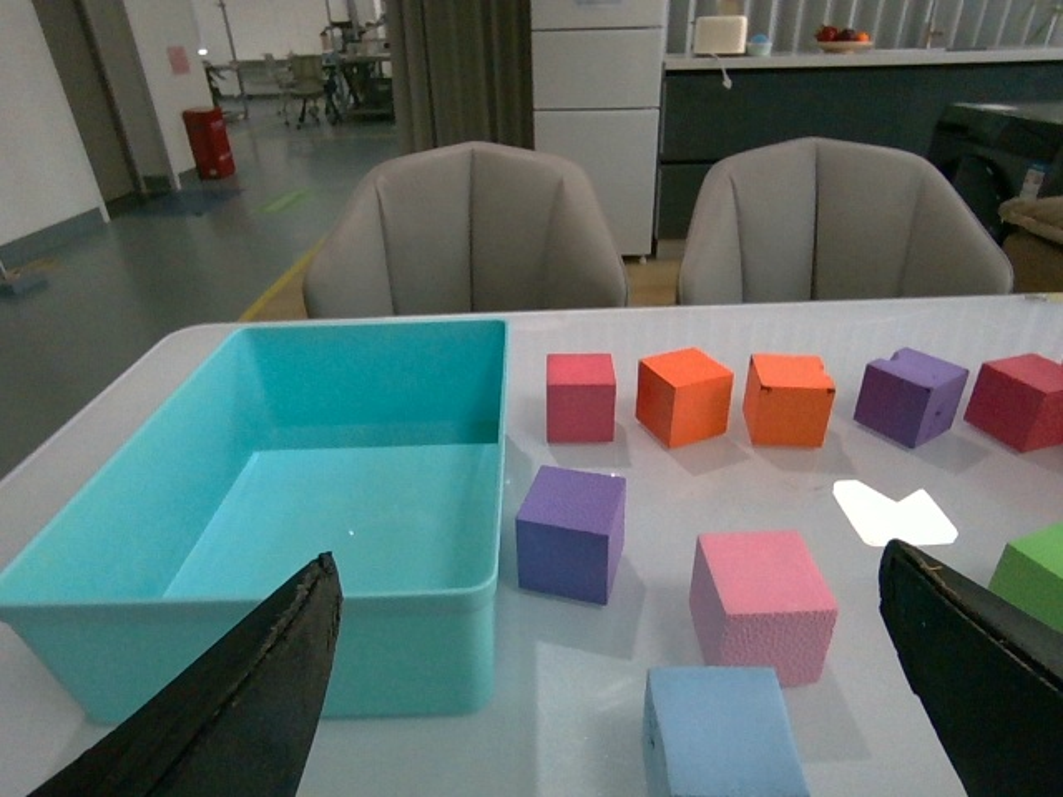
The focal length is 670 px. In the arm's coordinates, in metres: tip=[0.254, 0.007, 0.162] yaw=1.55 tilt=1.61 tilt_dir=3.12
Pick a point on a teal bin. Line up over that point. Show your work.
Teal bin: pixel (416, 648)
Going straight down, the gripper lands: below the picture
Offset right in the picture ≈ -0.060 m
Offset up in the picture ≈ 0.149 m
Picture right, in the arm's axes = (cos(yaw), sin(yaw)) = (cos(1.55), sin(1.55)) = (0.021, 1.000)
Picture up, in the arm's axes = (-sin(yaw), cos(yaw)) = (-1.000, 0.021)
Move = offset right × picture right + offset up × picture up = -0.060 × (0.021, 1.000) + 0.149 × (-1.000, 0.021) = (-0.150, -0.057) m
Goal = tip + move = (0.254, 0.007) + (-0.150, -0.057) = (0.104, -0.050) m
Length of the move = √((-0.150)² + (-0.057)²) = 0.160 m
Already lined up (within 0.02 m)? 0.160 ≥ 0.02, so no
